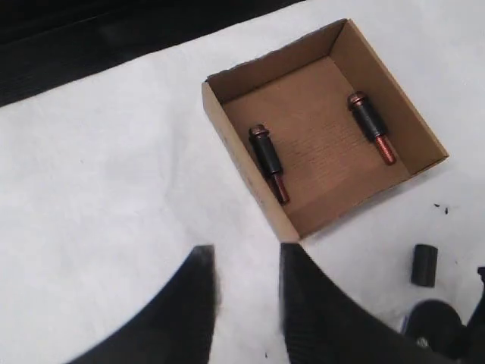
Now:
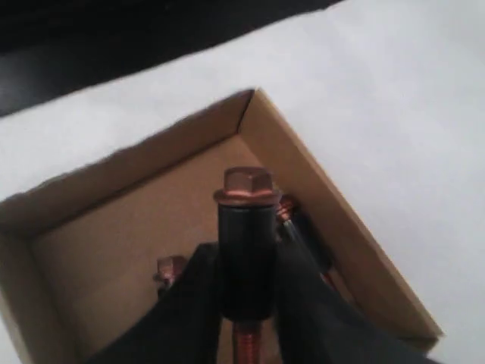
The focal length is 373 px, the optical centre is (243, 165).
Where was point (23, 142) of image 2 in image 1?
[186, 55]
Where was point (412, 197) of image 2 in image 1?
[468, 109]
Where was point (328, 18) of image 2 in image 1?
out of view
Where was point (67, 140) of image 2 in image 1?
[213, 55]
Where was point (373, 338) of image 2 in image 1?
on the gripper
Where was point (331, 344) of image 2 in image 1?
on the gripper
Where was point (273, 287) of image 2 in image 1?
on the gripper
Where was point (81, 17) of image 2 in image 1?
out of view
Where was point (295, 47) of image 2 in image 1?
out of view
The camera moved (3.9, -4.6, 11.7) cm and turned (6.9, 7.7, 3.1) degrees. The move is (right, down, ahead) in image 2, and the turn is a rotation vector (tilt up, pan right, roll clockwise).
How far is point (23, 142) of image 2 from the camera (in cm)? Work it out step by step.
In image 1: (186, 55)
Lens distortion: small
Corrected for the turn = (186, 55) rotated by (-6.9, -7.7, -3.1) degrees = (131, 104)
Disparity in x = 131 − 23 = 108 px
Pixels from centre = 131 − 243 = -112 px
Depth = (focal length × move right − pixels from centre × move ahead) / disparity = (373 × 3.9 − (-112) × 11.7) / 108 = (1454.7 − (-1310.4)) / 108 = 2765.1 / 108 = 25.6 cm
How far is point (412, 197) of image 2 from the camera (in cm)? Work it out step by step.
In image 1: (468, 109)
Lens distortion: small
Corrected for the turn = (468, 109) rotated by (-6.9, -7.7, -3.1) degrees = (400, 147)
Disparity in y = 147 − 197 = -50 px
Pixels from centre = 147 − 165 = -18 px
Depth = (focal length × move down − pixels from centre × move ahead) / disparity = (373 × (-4.6) − (-18) × 11.7) / (-50) = (-1715.8 − (-210.6)) / (-50) = -1505.2 / (-50) = 30.1 cm
